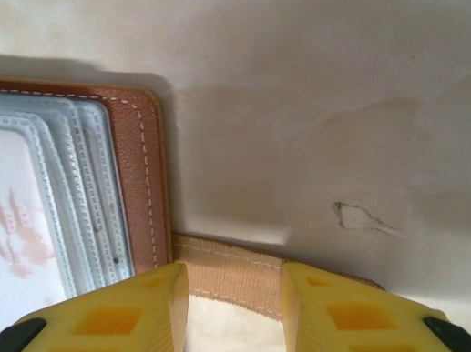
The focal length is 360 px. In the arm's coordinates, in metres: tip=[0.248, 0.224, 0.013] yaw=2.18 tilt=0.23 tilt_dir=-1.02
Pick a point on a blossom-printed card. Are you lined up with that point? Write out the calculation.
Blossom-printed card: pixel (0, 275)
Where the gripper would land: (238, 266)
Gap right in the picture ≈ -0.067 m
Gap up in the picture ≈ -0.006 m
Picture right, in the arm's axes = (cos(yaw), sin(yaw)) = (cos(2.18), sin(2.18)) = (-0.572, 0.820)
Picture up, in the arm's axes = (-sin(yaw), cos(yaw)) = (-0.820, -0.572)
Move = gap right × picture right + gap up × picture up = -0.067 × (-0.572, 0.820) + (-0.006) × (-0.820, -0.572) = (0.043, -0.052) m
New position = tip + move = (0.248, 0.224) + (0.043, -0.052) = (0.291, 0.172) m
Distance to move = √(0.043² + (-0.052)²) = 0.067 m
Lined up (within 0.02 m)? 0.067 ≥ 0.02, so no
